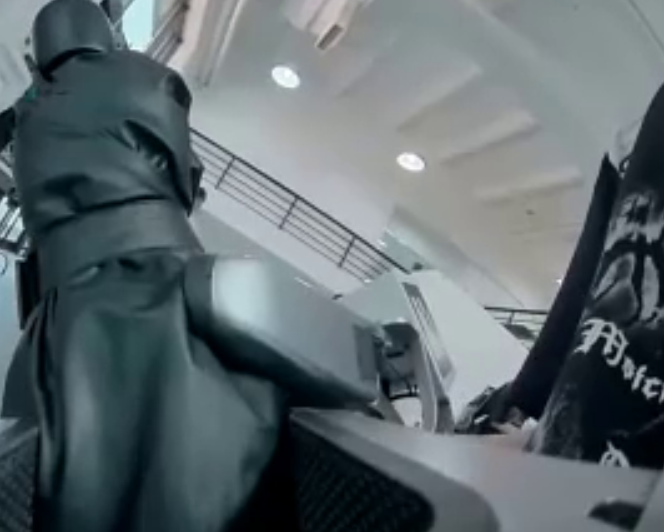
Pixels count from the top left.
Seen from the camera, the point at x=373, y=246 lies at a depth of 724.5 centimeters.
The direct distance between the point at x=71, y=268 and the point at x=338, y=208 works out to 692.3 centimeters.
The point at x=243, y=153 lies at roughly 633.7 centimeters from the camera.
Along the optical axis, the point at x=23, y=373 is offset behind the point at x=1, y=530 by 2.4 centimeters.
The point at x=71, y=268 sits 8.7 centimeters from the camera.
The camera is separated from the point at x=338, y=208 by 693.2 centimeters.
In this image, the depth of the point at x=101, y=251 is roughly 9.1 centimeters.
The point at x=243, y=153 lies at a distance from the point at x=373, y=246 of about 287.4 centimeters.
